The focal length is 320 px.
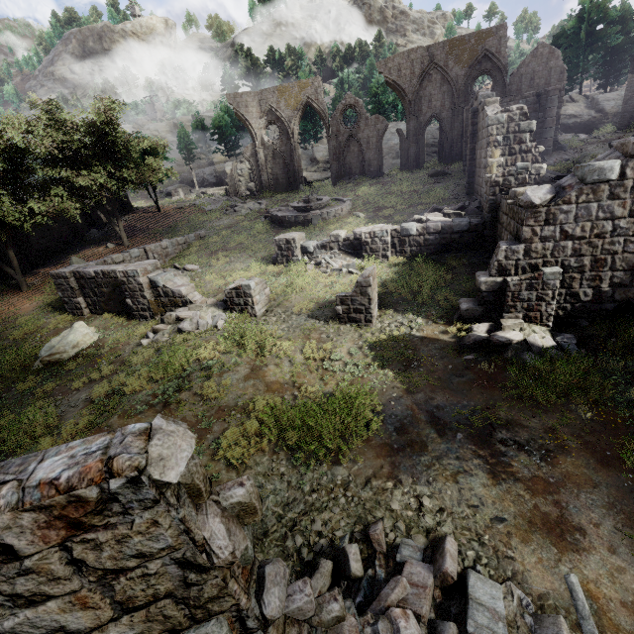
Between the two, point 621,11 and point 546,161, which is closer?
point 546,161

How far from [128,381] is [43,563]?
26.7 ft

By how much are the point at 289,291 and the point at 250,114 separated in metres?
27.7

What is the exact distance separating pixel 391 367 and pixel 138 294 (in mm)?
11606

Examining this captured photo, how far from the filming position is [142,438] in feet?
6.63

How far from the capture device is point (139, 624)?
222 centimetres

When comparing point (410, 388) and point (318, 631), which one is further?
point (410, 388)

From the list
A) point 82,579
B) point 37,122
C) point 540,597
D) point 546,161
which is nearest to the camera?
point 82,579

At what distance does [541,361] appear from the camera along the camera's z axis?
795 cm

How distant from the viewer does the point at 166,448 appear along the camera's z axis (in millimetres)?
2027

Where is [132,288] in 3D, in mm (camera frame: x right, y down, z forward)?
(-8301, -1268, 14242)

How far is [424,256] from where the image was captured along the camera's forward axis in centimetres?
1341

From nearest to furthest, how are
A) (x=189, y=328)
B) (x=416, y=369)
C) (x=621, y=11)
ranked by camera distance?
(x=416, y=369) < (x=189, y=328) < (x=621, y=11)

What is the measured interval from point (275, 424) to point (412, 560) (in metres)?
3.89

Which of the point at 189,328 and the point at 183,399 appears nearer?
the point at 183,399

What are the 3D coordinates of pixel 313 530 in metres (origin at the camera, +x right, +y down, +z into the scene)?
(-0.07, 4.03, 5.98)

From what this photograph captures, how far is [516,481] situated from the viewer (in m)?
6.14

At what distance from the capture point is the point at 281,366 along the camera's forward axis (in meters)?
9.59

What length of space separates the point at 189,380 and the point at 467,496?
23.2 feet

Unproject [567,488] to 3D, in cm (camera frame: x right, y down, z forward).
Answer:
(464, 319, 589)

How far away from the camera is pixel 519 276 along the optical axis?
30.6ft

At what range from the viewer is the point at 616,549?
16.4 ft

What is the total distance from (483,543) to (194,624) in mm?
5025
